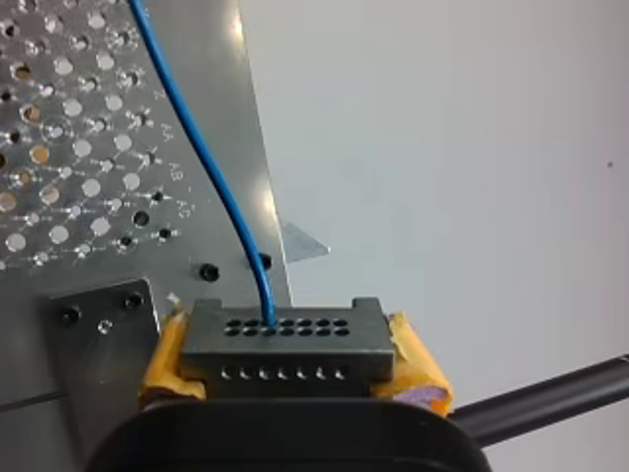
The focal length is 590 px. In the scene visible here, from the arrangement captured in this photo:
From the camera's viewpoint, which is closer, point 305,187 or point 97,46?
point 97,46

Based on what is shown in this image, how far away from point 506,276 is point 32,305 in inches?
11.80

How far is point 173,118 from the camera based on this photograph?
0.301m

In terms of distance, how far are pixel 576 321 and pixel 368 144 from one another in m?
0.208

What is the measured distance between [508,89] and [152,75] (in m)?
0.233

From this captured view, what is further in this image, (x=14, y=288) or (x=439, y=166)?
(x=439, y=166)

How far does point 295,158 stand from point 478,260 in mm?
147

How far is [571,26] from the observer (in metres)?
0.414

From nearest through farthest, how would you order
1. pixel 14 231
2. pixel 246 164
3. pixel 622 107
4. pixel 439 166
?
1. pixel 14 231
2. pixel 246 164
3. pixel 439 166
4. pixel 622 107

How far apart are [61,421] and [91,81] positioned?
6.73 inches

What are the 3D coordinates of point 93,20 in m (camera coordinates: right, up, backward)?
(-0.108, 0.105, -0.286)

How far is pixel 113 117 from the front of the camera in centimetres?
29.1

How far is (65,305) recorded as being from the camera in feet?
0.933

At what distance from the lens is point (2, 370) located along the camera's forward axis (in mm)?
281

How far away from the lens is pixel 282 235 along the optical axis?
0.326m

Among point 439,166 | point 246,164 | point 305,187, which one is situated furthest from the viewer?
point 439,166

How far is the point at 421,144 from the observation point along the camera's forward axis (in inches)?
15.02

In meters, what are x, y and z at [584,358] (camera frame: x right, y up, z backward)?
(0.198, -0.091, -0.448)

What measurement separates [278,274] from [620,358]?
0.946 feet

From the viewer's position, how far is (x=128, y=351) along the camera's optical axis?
0.296 metres

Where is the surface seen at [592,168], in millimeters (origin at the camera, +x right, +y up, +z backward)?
(194, 47, -430)

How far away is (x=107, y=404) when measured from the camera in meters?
0.294

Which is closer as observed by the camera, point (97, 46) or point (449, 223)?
point (97, 46)
